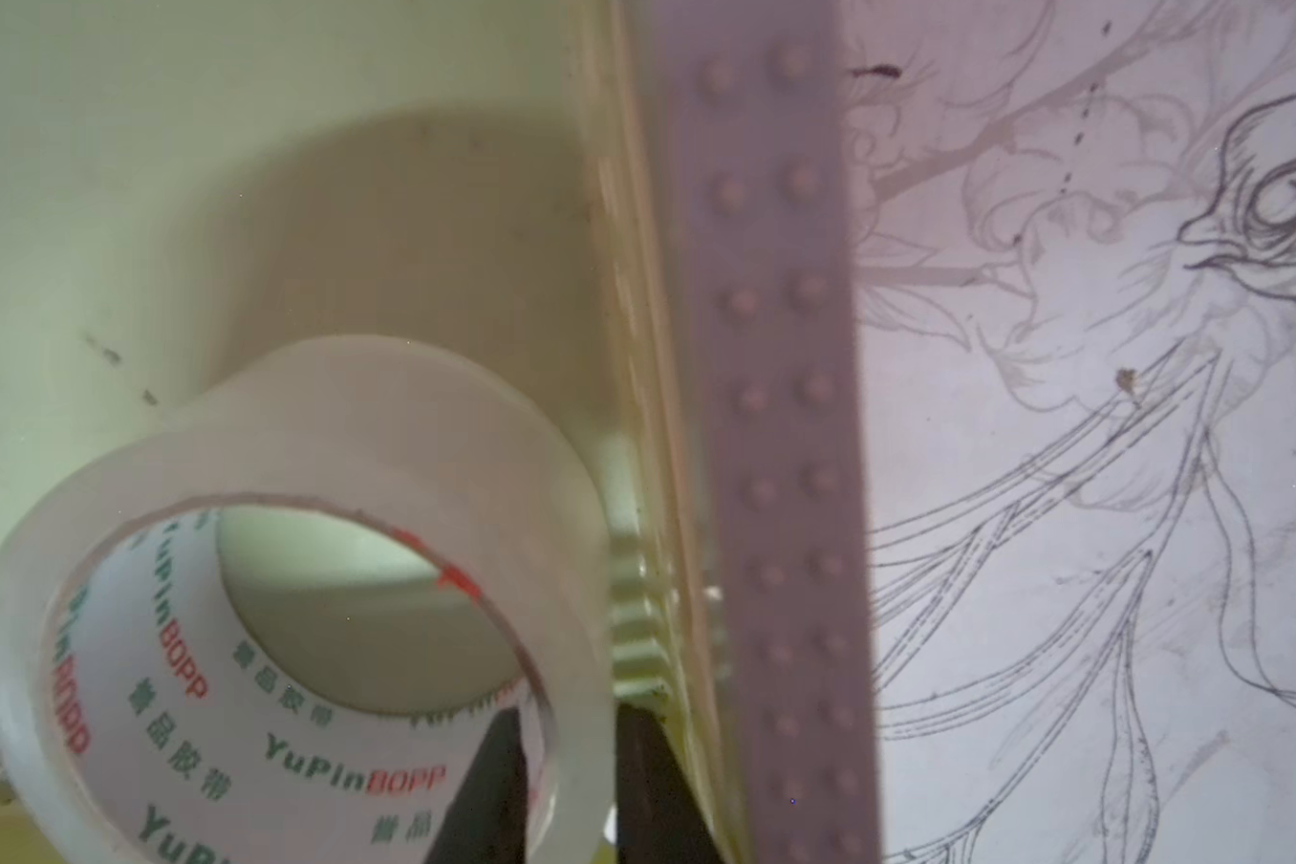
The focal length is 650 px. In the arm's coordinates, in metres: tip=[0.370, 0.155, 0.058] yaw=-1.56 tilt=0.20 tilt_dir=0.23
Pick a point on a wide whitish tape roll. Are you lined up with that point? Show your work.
Wide whitish tape roll: pixel (243, 806)
Going straight down, the gripper lands at: (588, 569)
Error right in the image ≈ -0.065 m
Error up in the image ≈ -0.032 m
Image right, in the arm's axes = (cos(yaw), sin(yaw)) = (cos(-1.56), sin(-1.56)) = (0.011, -1.000)
Image up, in the arm's axes = (-sin(yaw), cos(yaw)) = (1.000, 0.011)
Move = error right * image right + error up * image up = -0.065 * (0.011, -1.000) + (-0.032) * (1.000, 0.011) = (-0.033, 0.065) m
Goal = tip + move = (0.370, 0.155) + (-0.033, 0.065) = (0.337, 0.220) m
Length of the move = sqrt((-0.033)^2 + 0.065^2) = 0.073 m
Lined up (within 0.02 m)? 0.073 >= 0.02, so no
